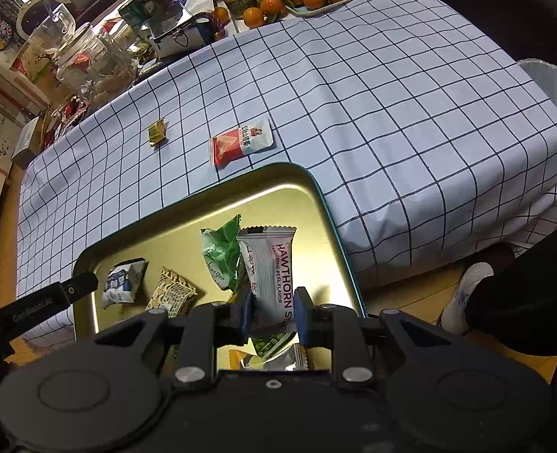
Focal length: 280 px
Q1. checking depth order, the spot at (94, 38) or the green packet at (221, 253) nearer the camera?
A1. the green packet at (221, 253)

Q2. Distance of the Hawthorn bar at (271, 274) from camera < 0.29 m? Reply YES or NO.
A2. YES

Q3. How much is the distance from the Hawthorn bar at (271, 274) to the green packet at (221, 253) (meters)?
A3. approx. 0.126 m

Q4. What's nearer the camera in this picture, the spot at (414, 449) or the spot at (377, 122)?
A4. the spot at (414, 449)

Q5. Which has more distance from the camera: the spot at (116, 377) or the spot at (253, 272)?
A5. the spot at (253, 272)

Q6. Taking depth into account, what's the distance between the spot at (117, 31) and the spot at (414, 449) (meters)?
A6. approx. 0.883 m

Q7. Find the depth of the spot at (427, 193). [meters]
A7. approx. 0.239 m

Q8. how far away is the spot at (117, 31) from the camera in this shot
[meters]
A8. approx. 0.543 m

